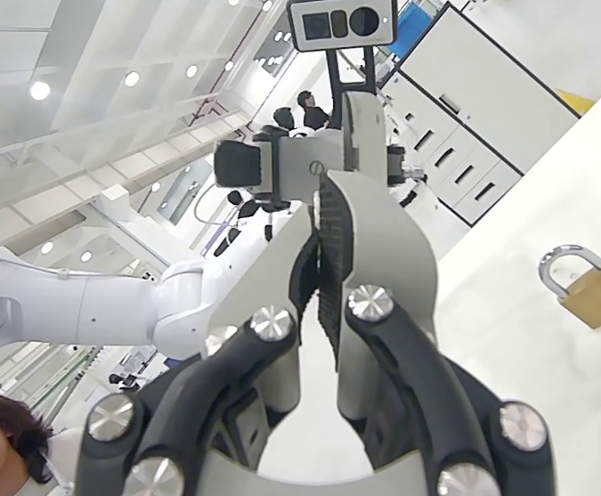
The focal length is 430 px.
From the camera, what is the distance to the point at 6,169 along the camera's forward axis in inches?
168.97

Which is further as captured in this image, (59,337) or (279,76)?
(279,76)

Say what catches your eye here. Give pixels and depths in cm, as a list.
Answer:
- padlock (594, 288): 28.4 cm

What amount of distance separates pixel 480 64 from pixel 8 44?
3.661 m

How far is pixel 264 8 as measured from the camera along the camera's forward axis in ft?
19.359

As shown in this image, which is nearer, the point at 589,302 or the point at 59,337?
the point at 589,302

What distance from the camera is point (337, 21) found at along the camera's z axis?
243 mm

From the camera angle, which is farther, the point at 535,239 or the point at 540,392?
the point at 535,239

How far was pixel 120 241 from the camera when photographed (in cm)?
553.3

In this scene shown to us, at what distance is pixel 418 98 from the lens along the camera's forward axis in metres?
2.107

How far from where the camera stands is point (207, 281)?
509mm

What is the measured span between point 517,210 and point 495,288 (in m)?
0.122

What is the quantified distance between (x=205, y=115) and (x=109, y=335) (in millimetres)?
6289

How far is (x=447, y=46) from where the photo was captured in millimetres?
1991

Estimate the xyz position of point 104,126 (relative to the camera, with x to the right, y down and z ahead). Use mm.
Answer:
(-2422, -1526, 5083)

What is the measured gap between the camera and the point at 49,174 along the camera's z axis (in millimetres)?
4847

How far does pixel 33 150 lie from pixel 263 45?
3.443m

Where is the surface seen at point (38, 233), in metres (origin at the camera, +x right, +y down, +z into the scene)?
(-3.020, -0.168, 4.807)
